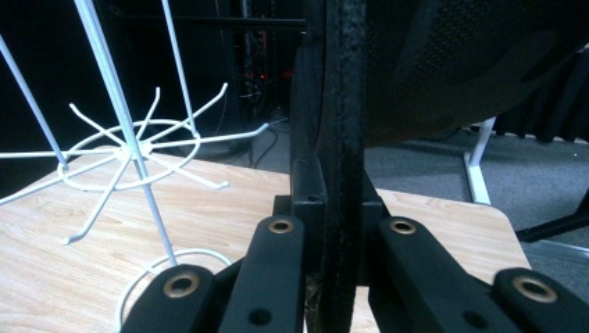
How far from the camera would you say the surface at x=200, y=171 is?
57.2 cm
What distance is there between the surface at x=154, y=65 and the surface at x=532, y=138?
226.0 cm
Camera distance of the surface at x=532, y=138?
189.5 cm
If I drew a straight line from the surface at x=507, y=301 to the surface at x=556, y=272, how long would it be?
142.6 cm
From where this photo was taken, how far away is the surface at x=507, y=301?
5.5 cm
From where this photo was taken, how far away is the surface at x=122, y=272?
38.0 cm
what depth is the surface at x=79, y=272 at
38.1 cm
